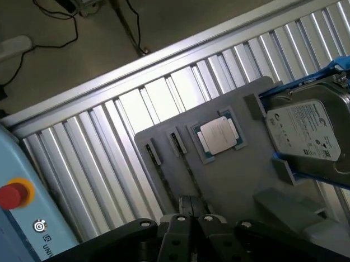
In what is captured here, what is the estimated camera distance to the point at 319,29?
31.4cm

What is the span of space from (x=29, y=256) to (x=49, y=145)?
0.143 meters

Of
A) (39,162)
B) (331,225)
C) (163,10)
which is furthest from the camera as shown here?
(163,10)

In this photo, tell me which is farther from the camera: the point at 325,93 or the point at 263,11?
the point at 263,11

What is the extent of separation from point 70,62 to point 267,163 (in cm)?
120.1

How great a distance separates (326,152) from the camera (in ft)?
0.664

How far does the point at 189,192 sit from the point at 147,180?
0.060m

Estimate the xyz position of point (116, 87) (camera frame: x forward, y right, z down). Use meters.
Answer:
(0.308, -0.082, -0.061)

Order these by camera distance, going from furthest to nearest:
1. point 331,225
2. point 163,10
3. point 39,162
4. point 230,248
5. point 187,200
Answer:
point 163,10 > point 39,162 > point 331,225 > point 187,200 > point 230,248

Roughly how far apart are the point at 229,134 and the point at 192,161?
0.062m

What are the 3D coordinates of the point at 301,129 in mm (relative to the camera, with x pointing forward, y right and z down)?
(224, 129, -2)

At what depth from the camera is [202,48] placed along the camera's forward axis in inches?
12.24

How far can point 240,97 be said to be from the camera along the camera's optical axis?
0.304 m

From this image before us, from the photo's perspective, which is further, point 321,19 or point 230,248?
point 321,19

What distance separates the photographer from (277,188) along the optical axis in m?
0.305

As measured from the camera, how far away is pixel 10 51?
1176 mm

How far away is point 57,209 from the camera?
0.275 meters

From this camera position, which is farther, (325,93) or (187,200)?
(325,93)

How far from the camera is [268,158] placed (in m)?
0.304

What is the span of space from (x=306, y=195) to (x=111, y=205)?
0.895 ft

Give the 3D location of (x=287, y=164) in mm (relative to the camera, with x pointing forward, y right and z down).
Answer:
(268, 138, 41)

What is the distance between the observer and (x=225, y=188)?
30.3 cm

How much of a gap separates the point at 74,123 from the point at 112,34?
3.413ft
